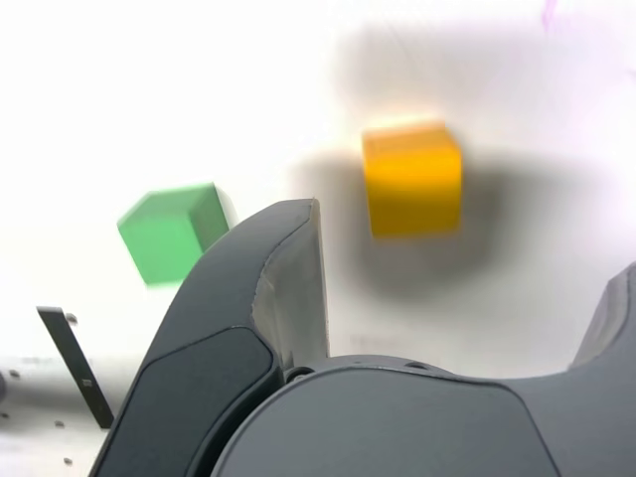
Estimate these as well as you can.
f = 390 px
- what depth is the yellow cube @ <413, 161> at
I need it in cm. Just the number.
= 16.3
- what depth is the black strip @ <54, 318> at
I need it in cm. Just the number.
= 28.5
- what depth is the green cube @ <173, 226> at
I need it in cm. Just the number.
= 18.7
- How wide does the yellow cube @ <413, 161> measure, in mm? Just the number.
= 40
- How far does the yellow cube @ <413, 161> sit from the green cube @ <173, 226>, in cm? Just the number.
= 11.6
